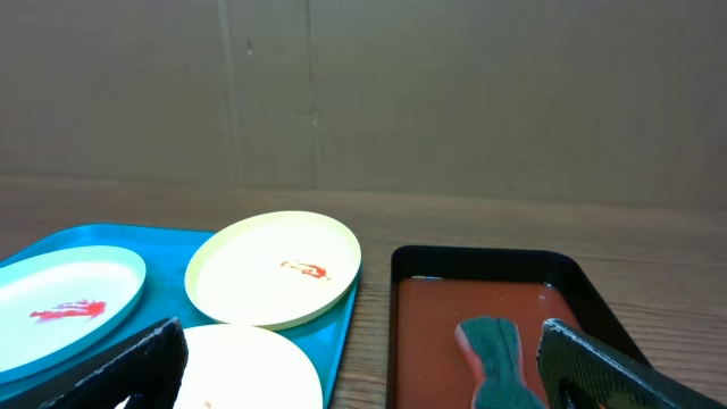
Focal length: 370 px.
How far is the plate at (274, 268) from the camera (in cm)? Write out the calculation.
Actual size ≈ 18.2 cm
Edge pixels: (188, 292), (360, 249)
Size in pixels = √((360 − 188)² + (292 − 249)²) = 177 px
Depth = focal length × actual size / size in pixels = 370 × 18.2 / 177 = 38.0 cm
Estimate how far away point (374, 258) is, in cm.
45.4
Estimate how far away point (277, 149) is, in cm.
64.3
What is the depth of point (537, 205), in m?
0.59
